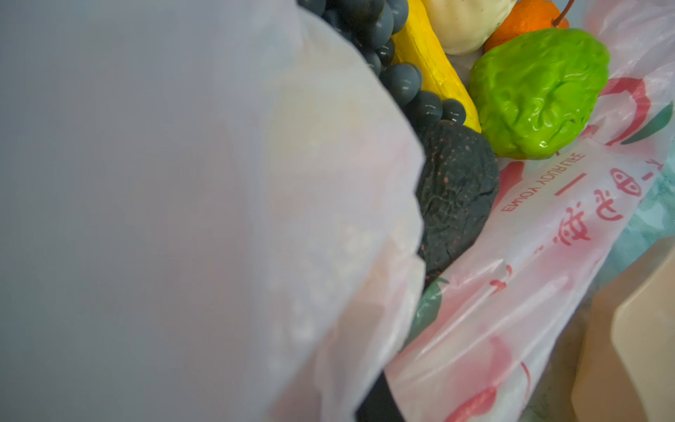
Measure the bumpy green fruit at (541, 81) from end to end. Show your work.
Physical span ≈ 6.7 cm
Endpoints: (526, 33), (563, 146)
Span in pixels = √((563 - 526)² + (146 - 33)²) = 119 px
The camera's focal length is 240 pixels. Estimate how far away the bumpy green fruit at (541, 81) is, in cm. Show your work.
Distance = focal length × physical span / span in pixels = 240 × 6.7 / 119 = 13.5 cm
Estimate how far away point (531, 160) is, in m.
0.15
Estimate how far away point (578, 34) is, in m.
0.14
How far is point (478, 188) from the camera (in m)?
0.10
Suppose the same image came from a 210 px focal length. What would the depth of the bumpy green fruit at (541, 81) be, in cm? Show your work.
Distance = focal length × physical span / span in pixels = 210 × 6.7 / 119 = 11.8 cm
